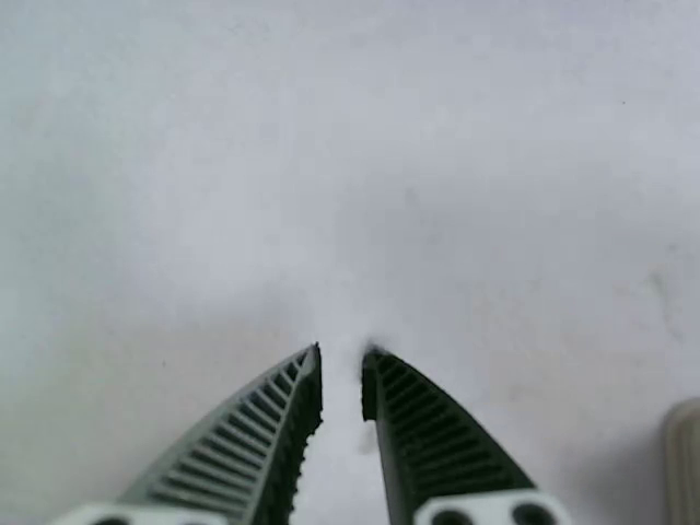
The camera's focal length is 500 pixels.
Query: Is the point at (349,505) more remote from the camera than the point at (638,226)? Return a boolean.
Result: False
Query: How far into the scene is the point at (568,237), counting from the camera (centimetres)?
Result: 18.1 centimetres
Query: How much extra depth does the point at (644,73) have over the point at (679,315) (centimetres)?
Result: 2.9 centimetres
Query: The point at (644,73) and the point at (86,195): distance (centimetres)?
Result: 22.2 centimetres
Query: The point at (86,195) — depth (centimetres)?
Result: 17.7 centimetres
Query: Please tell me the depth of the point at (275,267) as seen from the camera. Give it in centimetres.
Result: 17.2 centimetres
